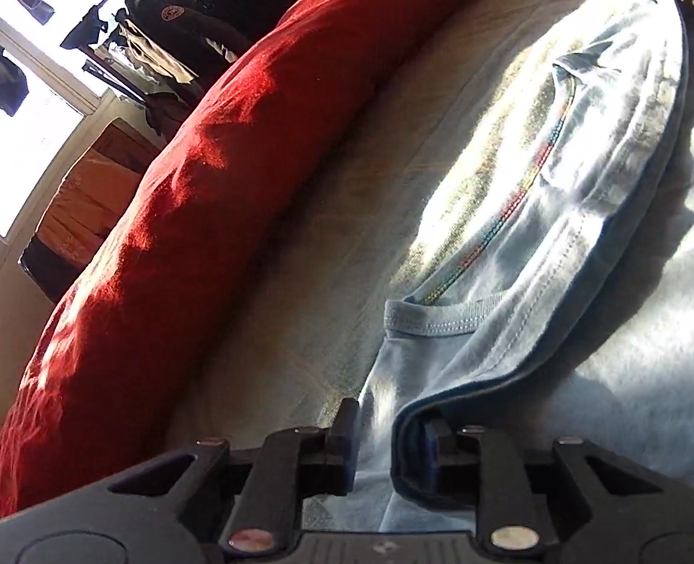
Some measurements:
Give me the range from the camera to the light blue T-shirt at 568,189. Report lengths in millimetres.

Looks like 153 millimetres.

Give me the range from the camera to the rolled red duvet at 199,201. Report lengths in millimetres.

Looks like 394 millimetres.

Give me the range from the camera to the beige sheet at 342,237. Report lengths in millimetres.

Looks like 316 millimetres.

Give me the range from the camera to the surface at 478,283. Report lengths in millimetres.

Looks like 171 millimetres.

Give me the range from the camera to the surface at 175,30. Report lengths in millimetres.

Looks like 1077 millimetres.

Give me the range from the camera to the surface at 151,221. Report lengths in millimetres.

Looks like 404 millimetres.

